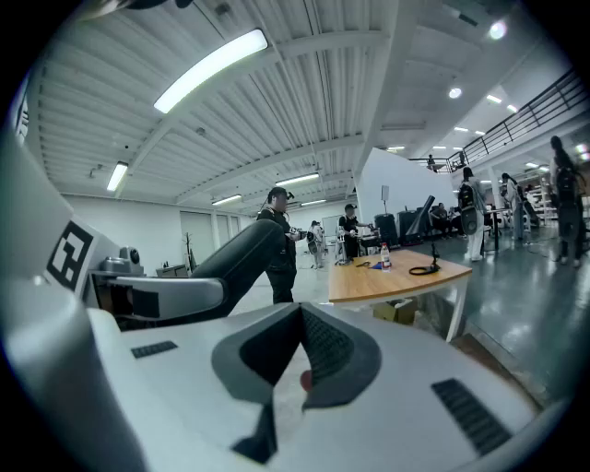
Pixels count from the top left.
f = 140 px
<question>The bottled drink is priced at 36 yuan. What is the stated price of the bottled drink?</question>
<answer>36 yuan</answer>
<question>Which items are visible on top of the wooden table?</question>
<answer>A bottle and a black looped object</answer>
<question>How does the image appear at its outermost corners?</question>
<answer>Black and heavily vignetted</answer>
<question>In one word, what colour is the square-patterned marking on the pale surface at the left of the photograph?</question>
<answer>Black</answer>
<question>How far apart are pixel x=348, y=289 and the point at x=386, y=228 in real space, point to point? Tell me briefly.</question>
<answer>Estimated: 3.60m.</answer>
